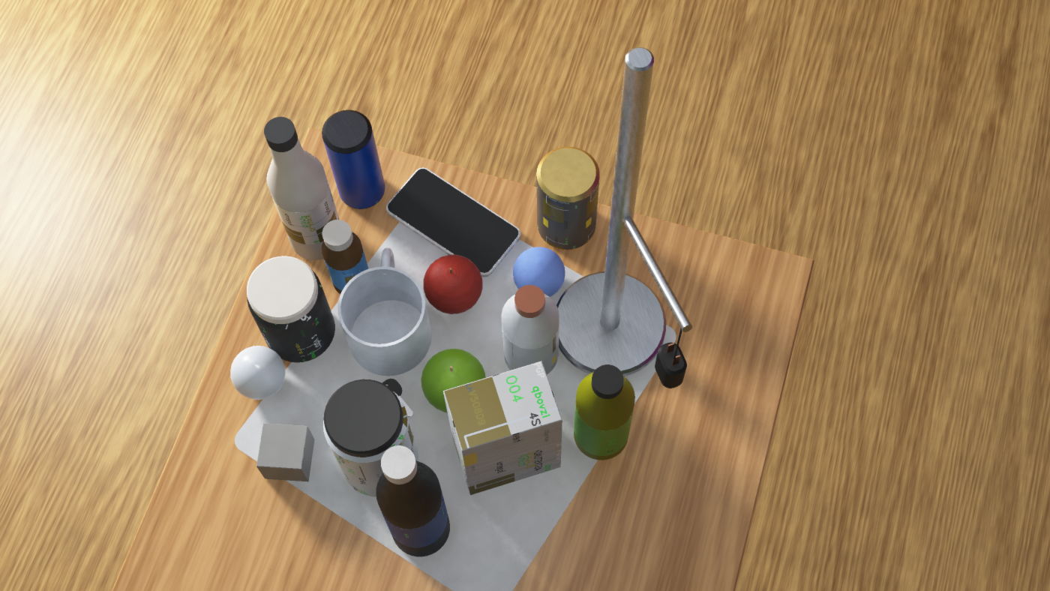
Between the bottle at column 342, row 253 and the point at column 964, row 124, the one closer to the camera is the bottle at column 342, row 253.
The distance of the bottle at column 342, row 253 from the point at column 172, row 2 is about 1.20 m.
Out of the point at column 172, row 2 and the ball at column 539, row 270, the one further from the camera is the point at column 172, row 2.
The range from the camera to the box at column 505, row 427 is 1.25 m.
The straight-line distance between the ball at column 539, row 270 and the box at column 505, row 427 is 0.23 m.
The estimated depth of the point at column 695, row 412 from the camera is 1.42 m.
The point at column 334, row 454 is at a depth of 1.29 m.
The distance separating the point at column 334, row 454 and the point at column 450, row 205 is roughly 0.35 m.
